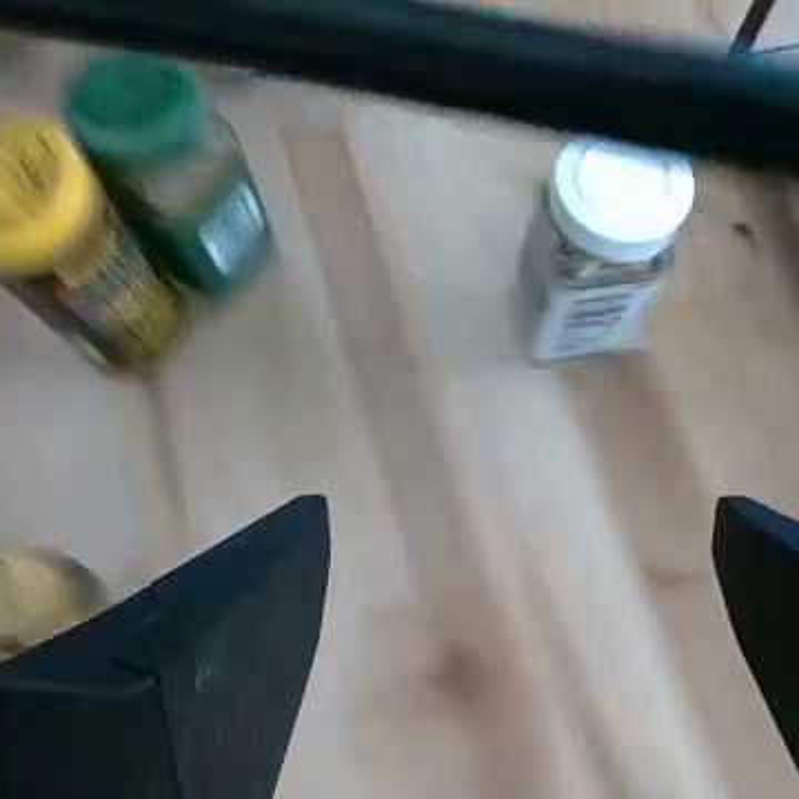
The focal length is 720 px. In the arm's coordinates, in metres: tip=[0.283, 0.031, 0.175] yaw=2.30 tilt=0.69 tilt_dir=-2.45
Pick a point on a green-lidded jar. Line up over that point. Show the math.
Green-lidded jar: pixel (160, 143)
Going straight down, the gripper lands at: (471, 604)
Offset right in the image ~ -0.103 m
Offset up in the image ~ 0.134 m
Image right, in the arm's axes = (cos(yaw), sin(yaw)) = (cos(2.30), sin(2.30)) = (-0.666, 0.746)
Image up, in the arm's axes = (-sin(yaw), cos(yaw)) = (-0.746, -0.666)
Move = offset right * image right + offset up * image up = -0.103 * (-0.666, 0.746) + 0.134 * (-0.746, -0.666) = (-0.031, -0.166) m
Goal = tip + move = (0.283, 0.031) + (-0.031, -0.166) = (0.252, -0.135) m
Distance to move = sqrt((-0.031)**2 + (-0.166)**2) = 0.169 m
Lined up before moving (within 0.02 m)? 0.169 >= 0.02, so no
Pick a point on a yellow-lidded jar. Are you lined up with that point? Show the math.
Yellow-lidded jar: pixel (23, 214)
Going straight down, the gripper lands at: (471, 604)
Offset right in the image ~ -0.138 m
Offset up in the image ~ 0.105 m
Image right, in the arm's axes = (cos(yaw), sin(yaw)) = (cos(2.30), sin(2.30)) = (-0.666, 0.746)
Image up, in the arm's axes = (-sin(yaw), cos(yaw)) = (-0.746, -0.666)
Move = offset right * image right + offset up * image up = -0.138 * (-0.666, 0.746) + 0.105 * (-0.746, -0.666) = (0.014, -0.173) m
Goal = tip + move = (0.283, 0.031) + (0.014, -0.173) = (0.297, -0.142) m
Distance to move = sqrt(0.014**2 + (-0.173)**2) = 0.174 m
Lined up (within 0.02 m)? 0.174 >= 0.02, so no
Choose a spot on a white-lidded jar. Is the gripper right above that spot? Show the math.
White-lidded jar: pixel (618, 198)
Going straight down, the gripper lands at: (471, 604)
Offset right in the image ~ 0.042 m
Offset up in the image ~ 0.117 m
Image right, in the arm's axes = (cos(yaw), sin(yaw)) = (cos(2.30), sin(2.30)) = (-0.666, 0.746)
Image up, in the arm's axes = (-sin(yaw), cos(yaw)) = (-0.746, -0.666)
Move = offset right * image right + offset up * image up = 0.042 * (-0.666, 0.746) + 0.117 * (-0.746, -0.666) = (-0.115, -0.047) m
Goal = tip + move = (0.283, 0.031) + (-0.115, -0.047) = (0.168, -0.016) m
Distance to move = sqrt((-0.115)**2 + (-0.047)**2) = 0.124 m
Lined up (within 0.02 m)? 0.124 >= 0.02, so no
